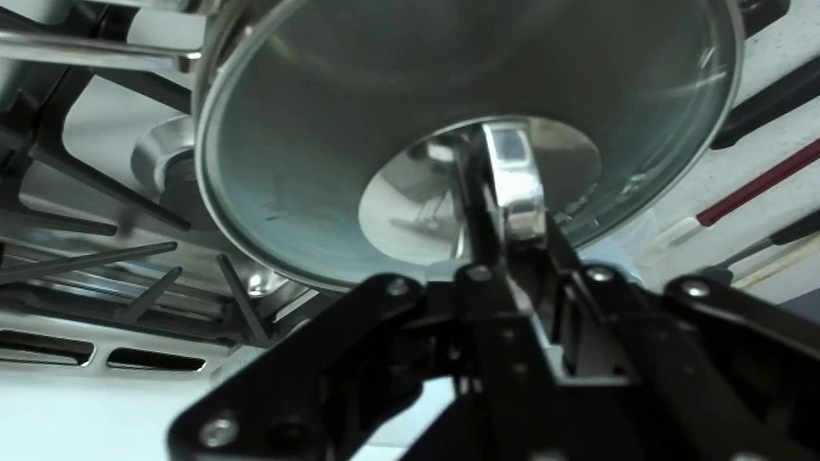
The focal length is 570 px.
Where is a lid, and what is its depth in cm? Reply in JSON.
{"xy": [510, 10], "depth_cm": 14.7}
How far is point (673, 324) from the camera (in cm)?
10.1
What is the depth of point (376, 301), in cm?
11.4
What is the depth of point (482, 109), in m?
0.170
